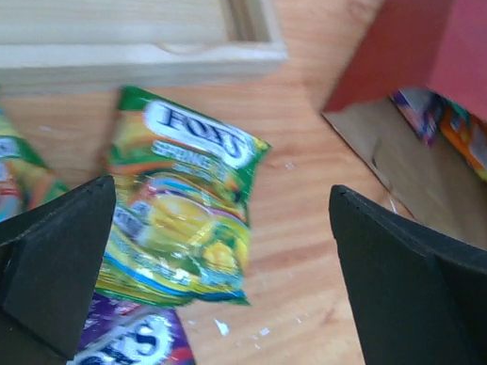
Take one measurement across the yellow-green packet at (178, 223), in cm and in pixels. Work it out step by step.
Physical size ≈ 14.8 cm
Opposite edges: (167, 306), (194, 111)
Size in the image = sqrt((194 - 167)^2 + (306 - 111)^2) = 197 px
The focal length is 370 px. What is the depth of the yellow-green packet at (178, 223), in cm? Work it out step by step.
Depth = focal length * physical size / size in the image = 370 * 14.8 / 197 = 27.8 cm
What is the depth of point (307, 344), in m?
0.33
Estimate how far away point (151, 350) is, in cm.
24.5
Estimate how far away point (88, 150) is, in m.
0.28
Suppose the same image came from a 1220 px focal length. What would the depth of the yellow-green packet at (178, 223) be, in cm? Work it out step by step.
Depth = focal length * physical size / size in the image = 1220 * 14.8 / 197 = 91.7 cm
